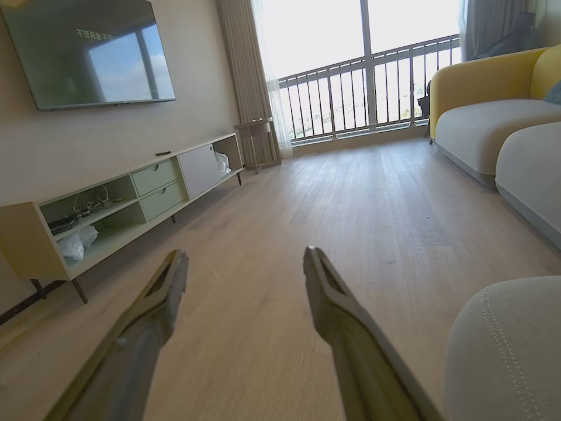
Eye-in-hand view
sensor-to-point at (415, 217) distance (feet) = 4.8
the point at (10, 130) depth (feet) = 4.0
farther from viewpoint the point at (227, 175) vs the low TV cabinet at (132, 199) = point at (227, 175)
the point at (328, 107) distance from lens (feet) = 11.6
